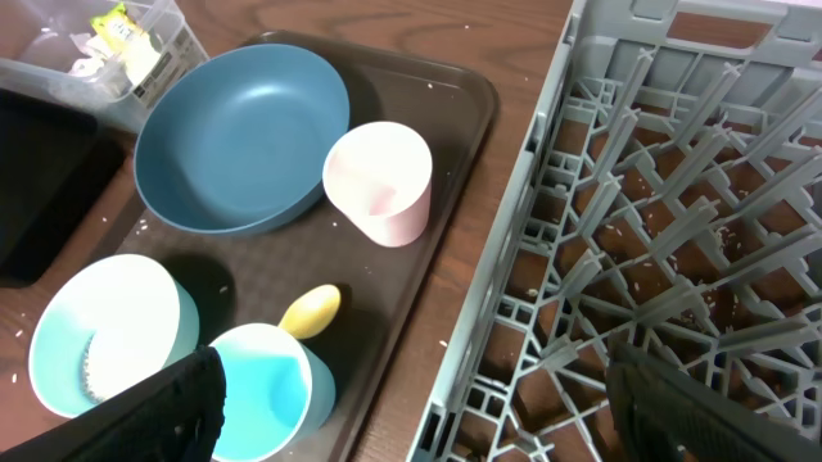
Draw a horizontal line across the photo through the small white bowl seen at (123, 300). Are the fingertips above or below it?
below
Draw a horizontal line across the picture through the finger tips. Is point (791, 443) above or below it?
below
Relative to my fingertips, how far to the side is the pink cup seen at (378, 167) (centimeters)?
left by 2.4
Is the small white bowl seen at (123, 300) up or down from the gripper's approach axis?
down
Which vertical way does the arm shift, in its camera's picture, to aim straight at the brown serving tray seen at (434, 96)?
up
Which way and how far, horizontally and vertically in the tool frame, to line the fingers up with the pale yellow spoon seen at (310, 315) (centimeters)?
left by 7.7, then down by 12.6
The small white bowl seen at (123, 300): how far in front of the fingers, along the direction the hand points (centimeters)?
21.8
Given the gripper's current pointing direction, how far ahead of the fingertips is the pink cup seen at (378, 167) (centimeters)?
24.4
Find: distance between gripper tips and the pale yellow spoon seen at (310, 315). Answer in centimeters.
24.5
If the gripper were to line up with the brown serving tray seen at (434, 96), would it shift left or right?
right
